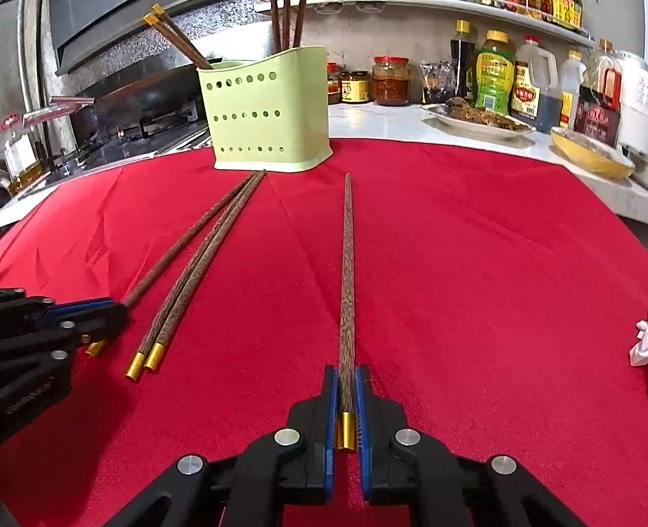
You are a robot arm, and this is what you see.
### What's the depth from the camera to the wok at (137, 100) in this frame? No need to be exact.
The camera is 21 inches from the wok at (137, 100).

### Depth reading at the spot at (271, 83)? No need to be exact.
The camera is 11 inches from the spot at (271, 83).

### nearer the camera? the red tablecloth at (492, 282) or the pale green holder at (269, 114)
The red tablecloth is closer.

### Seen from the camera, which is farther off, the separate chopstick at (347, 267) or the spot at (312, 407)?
the separate chopstick at (347, 267)

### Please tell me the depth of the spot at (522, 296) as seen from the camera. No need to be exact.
The spot at (522, 296) sits about 6 inches away.

